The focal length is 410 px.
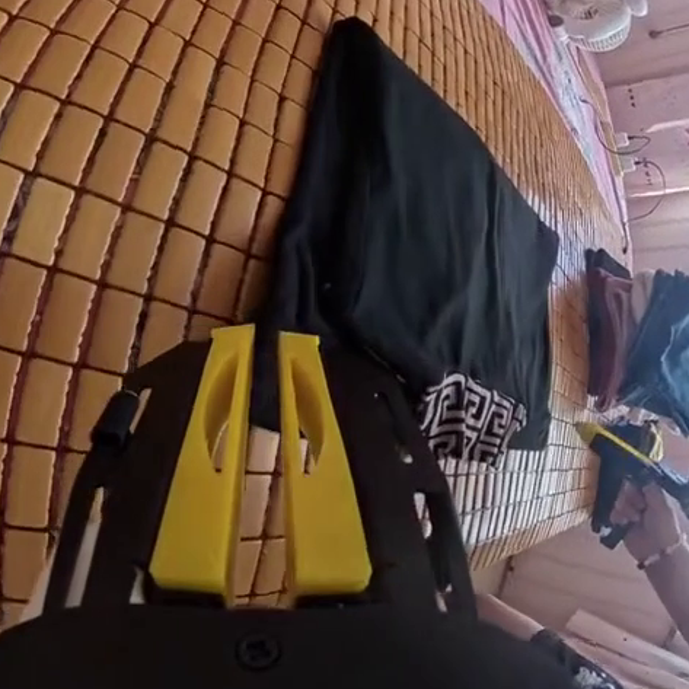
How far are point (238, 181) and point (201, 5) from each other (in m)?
0.13

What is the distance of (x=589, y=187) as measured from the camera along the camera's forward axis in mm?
843

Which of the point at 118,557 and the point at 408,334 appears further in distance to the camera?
the point at 408,334

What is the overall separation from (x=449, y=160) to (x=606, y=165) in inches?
42.74

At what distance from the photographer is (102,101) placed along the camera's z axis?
0.15 metres

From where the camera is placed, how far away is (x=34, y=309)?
14.1 centimetres

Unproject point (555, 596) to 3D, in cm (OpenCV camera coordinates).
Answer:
(96.9, 110.0, 151.6)

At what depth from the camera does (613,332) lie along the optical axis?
69.2 centimetres

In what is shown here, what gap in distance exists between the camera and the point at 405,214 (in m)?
0.30

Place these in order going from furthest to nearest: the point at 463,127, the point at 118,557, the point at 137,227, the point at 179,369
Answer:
the point at 463,127
the point at 137,227
the point at 179,369
the point at 118,557

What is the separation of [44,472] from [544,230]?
1.999 ft

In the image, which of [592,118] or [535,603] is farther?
[535,603]

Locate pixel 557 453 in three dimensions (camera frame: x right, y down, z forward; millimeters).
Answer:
(338, 171, 598)

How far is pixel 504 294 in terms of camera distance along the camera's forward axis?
0.43m

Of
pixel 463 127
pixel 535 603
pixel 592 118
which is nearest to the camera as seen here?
pixel 463 127

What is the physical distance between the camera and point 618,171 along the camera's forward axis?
114.9 centimetres

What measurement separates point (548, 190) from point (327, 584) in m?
0.70

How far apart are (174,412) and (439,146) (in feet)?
1.13

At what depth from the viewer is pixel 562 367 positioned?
1.989 feet

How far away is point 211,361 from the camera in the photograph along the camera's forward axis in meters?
0.10

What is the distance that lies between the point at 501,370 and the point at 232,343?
36.4 cm

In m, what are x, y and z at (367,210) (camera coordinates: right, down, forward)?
(0.017, -0.089, 0.268)

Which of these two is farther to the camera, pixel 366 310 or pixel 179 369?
pixel 366 310
